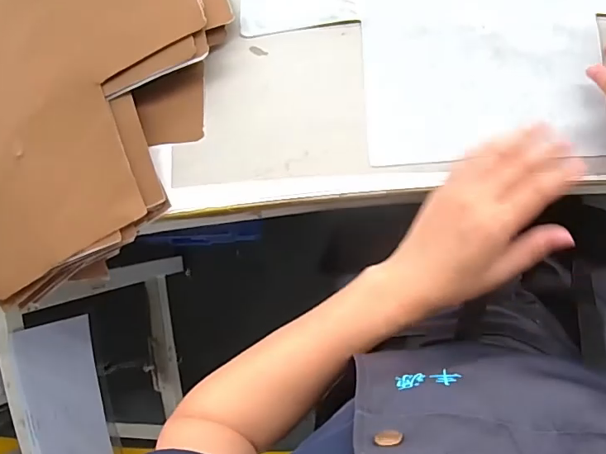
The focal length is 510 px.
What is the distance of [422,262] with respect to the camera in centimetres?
34.5

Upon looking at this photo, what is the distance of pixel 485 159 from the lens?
34.2 cm

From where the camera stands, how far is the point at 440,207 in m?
0.351

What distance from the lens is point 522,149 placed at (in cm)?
33.5

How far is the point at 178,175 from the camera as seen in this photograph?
452 mm

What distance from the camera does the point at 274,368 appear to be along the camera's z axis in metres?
0.383

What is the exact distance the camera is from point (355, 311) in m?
0.371

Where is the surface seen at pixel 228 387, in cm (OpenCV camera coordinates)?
(-6.2, 12.4, 38.4)

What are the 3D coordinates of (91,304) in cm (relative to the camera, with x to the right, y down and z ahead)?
(-37.6, 12.4, 83.3)

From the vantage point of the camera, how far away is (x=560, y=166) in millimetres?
321

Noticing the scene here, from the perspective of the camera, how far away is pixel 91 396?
2.594 ft

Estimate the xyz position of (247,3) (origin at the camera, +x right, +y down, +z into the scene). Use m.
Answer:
(-0.058, -0.207, 0.440)
